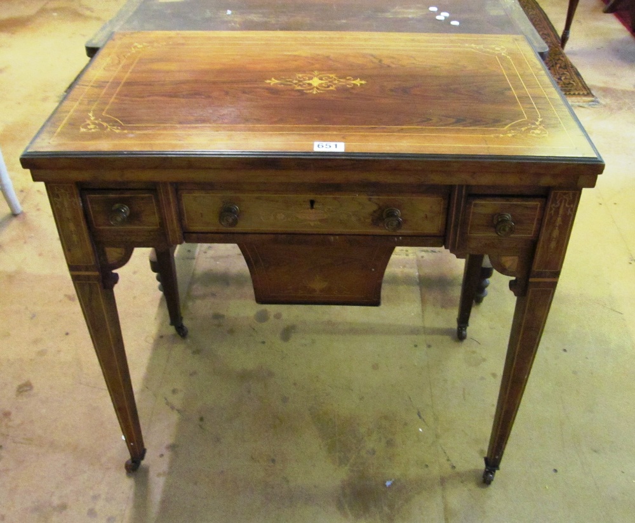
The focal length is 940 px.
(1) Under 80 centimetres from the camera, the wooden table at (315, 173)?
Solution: No.
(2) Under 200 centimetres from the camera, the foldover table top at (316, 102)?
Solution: Yes.
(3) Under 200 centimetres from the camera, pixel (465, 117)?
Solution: Yes.
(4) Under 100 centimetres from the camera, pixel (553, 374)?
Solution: No.
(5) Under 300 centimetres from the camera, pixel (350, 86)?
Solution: Yes.
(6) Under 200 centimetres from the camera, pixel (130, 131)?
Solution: Yes.
